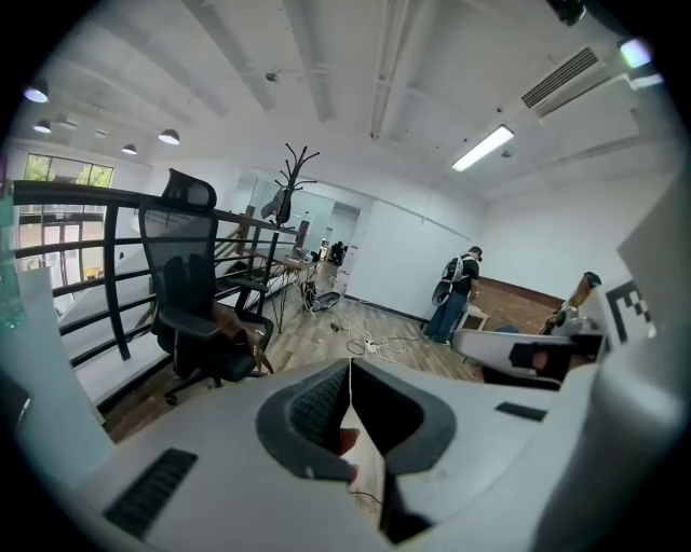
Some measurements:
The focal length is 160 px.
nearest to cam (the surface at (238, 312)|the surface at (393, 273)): The surface at (238, 312).
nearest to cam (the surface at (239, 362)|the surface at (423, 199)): The surface at (239, 362).
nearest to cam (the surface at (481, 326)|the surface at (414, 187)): The surface at (481, 326).
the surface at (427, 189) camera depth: 9.8 feet.
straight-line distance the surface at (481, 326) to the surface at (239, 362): 11.8 feet.
